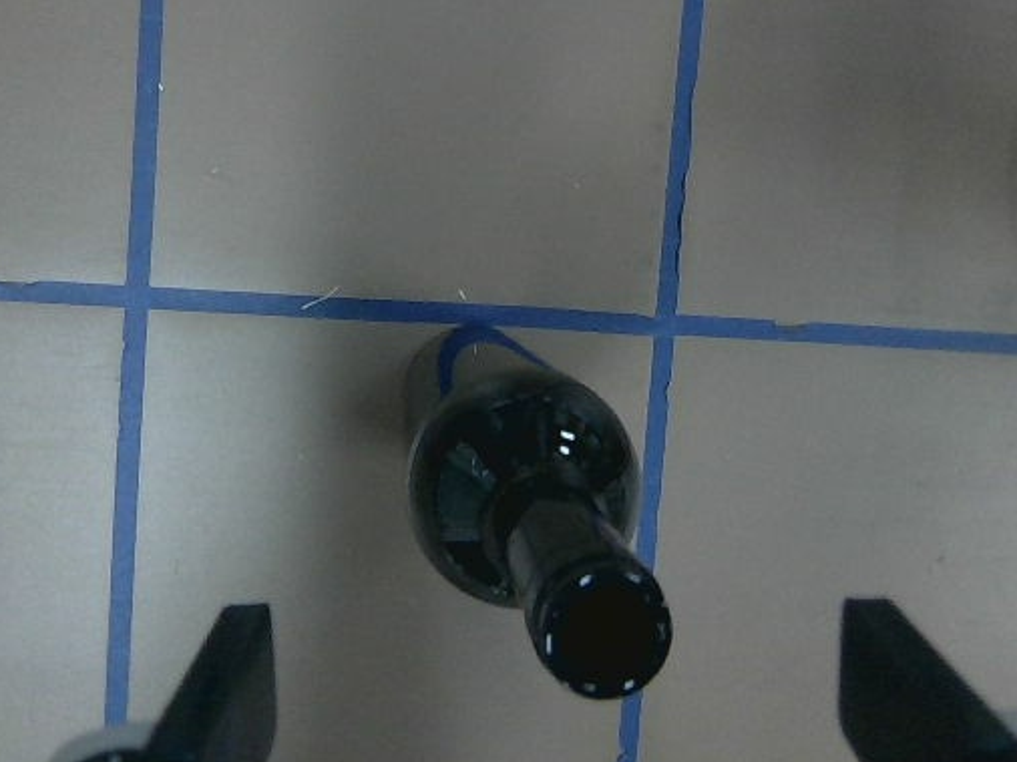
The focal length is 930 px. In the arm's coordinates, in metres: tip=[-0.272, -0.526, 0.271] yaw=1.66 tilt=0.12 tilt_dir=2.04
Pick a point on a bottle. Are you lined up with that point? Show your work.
Bottle: pixel (523, 467)
Where the gripper would land: (486, 477)
Gap right in the image ≈ 0.009 m
Gap up in the image ≈ 0.003 m
Image right, in the arm's axes = (cos(yaw), sin(yaw)) = (cos(1.66), sin(1.66)) = (-0.089, 0.996)
Image up, in the arm's axes = (-sin(yaw), cos(yaw)) = (-0.996, -0.089)
Move = gap right * image right + gap up * image up = 0.009 * (-0.089, 0.996) + 0.003 * (-0.996, -0.089) = (-0.004, 0.009) m
Target = tip + move = (-0.272, -0.526) + (-0.004, 0.009) = (-0.276, -0.517) m
Distance to move = sqrt((-0.004)^2 + 0.009^2) = 0.010 m
Lined up (within 0.02 m)? 0.010 < 0.02, so yes
